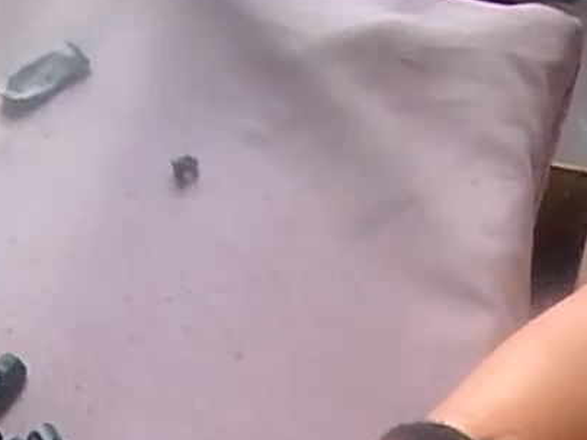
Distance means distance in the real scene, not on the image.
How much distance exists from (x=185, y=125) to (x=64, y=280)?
0.381ft

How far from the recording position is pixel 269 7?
52.8 cm

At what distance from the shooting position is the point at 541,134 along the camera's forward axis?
19.32 inches

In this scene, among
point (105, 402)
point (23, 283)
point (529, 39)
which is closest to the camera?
point (105, 402)

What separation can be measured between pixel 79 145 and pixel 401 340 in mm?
224

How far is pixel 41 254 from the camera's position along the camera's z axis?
44.6cm

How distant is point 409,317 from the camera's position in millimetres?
406

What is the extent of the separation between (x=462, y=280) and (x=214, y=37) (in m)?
0.223

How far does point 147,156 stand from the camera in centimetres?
48.3

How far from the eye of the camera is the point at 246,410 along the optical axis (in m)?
0.381

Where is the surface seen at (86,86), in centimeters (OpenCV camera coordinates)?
(-12.8, -8.3, 52.9)

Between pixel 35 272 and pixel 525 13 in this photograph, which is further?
pixel 525 13

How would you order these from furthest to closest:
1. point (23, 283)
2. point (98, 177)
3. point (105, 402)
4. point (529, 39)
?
point (529, 39)
point (98, 177)
point (23, 283)
point (105, 402)

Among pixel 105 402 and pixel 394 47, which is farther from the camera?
pixel 394 47

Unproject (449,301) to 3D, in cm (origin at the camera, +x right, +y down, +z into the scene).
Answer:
(7.8, 4.1, 41.4)

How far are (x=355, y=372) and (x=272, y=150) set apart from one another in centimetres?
14.5

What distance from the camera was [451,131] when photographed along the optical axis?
471 millimetres

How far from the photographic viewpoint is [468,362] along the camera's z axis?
394 mm

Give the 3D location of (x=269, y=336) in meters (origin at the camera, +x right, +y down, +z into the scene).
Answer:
(-0.011, 0.056, 0.400)

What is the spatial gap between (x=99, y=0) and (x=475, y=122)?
0.263m

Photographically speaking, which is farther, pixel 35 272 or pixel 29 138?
pixel 29 138

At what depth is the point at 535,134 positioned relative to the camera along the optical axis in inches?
19.11

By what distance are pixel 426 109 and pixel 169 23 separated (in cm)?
18.2
